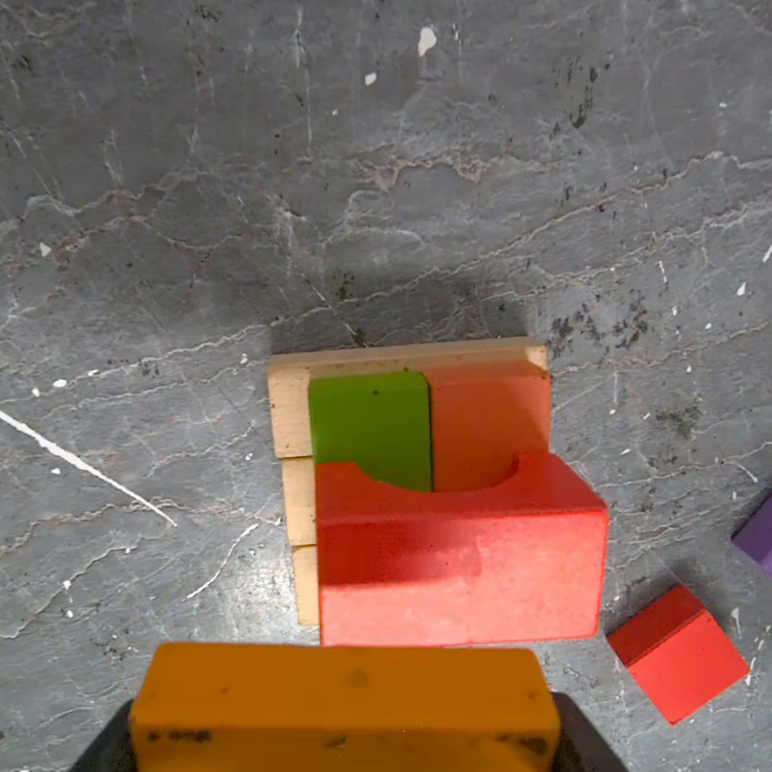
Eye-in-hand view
less depth (the orange block at 492,401 vs the red block at 673,645): The orange block
width of the red block at 673,645 in scene: 3.0 centimetres
